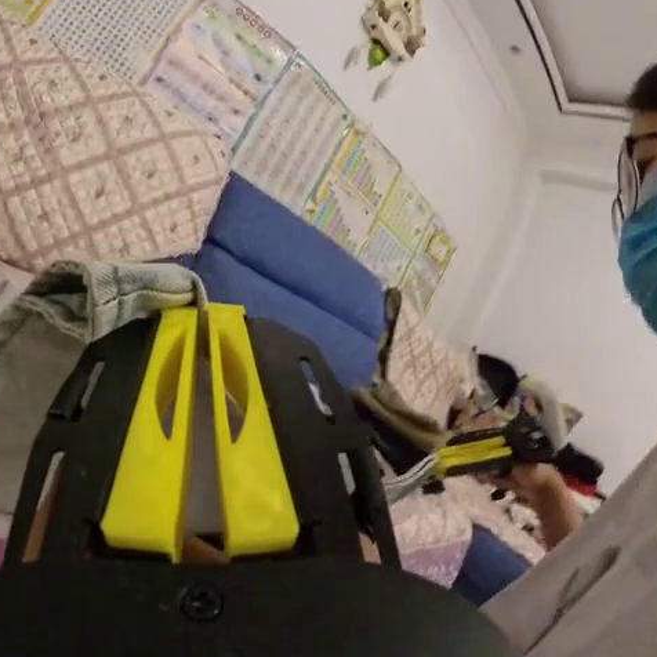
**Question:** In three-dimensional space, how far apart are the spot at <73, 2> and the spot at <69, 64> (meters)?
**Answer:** Roughly 0.7 meters.

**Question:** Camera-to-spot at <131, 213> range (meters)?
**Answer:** Roughly 1.3 meters.

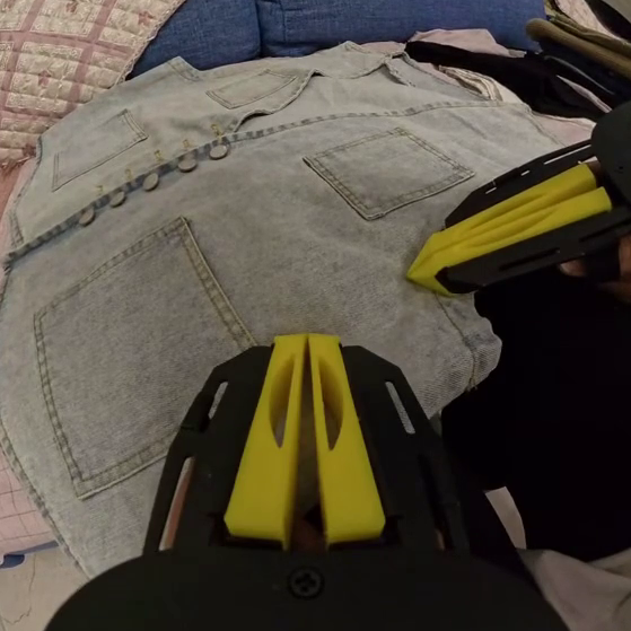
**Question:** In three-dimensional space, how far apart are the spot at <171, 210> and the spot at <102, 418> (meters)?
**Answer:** Roughly 0.3 meters.

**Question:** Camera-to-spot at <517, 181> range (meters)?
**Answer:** Roughly 0.3 meters.

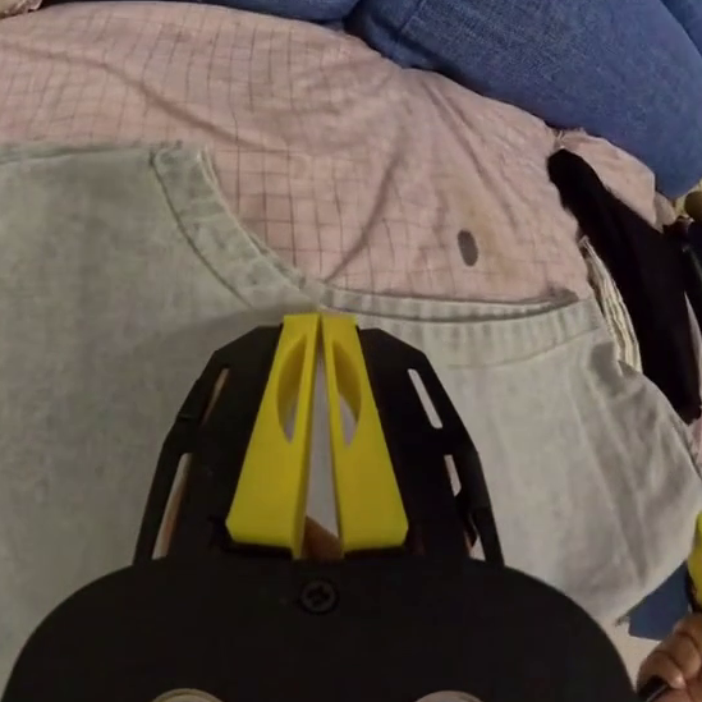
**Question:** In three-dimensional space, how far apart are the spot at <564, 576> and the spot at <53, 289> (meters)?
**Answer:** Roughly 0.6 meters.

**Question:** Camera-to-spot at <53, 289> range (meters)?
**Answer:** Roughly 0.2 meters.

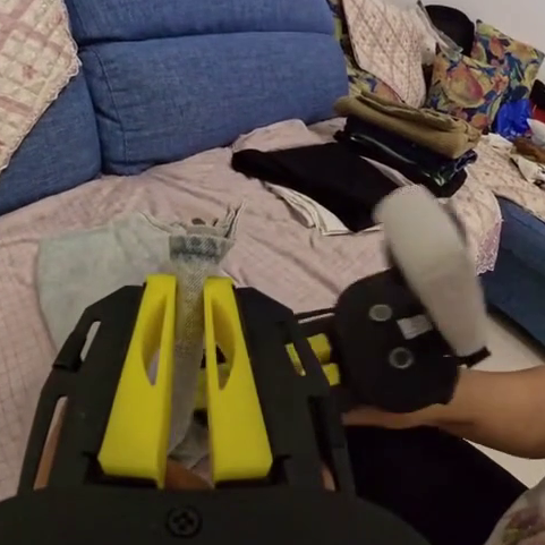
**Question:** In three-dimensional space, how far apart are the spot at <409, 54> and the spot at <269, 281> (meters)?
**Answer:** Roughly 2.6 meters.

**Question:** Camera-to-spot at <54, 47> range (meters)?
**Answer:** Roughly 0.7 meters.

